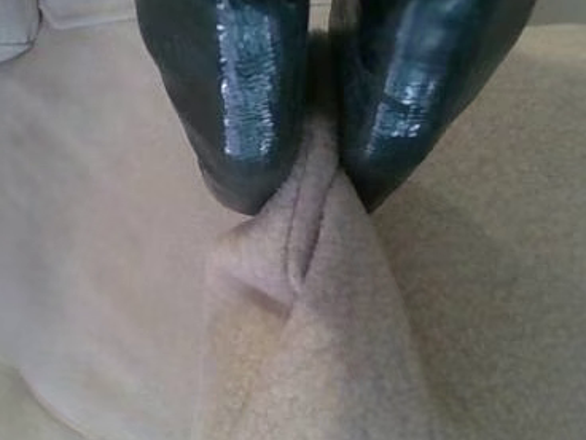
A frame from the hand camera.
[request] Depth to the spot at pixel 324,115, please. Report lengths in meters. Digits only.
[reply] 0.077
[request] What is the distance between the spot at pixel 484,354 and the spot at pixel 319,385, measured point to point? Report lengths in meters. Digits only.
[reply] 0.032
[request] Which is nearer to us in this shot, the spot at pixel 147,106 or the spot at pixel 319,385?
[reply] spot at pixel 319,385
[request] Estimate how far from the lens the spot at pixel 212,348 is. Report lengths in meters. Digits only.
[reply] 0.104
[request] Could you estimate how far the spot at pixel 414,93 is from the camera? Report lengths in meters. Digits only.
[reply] 0.066
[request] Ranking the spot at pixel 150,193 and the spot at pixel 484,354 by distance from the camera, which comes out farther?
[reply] spot at pixel 150,193
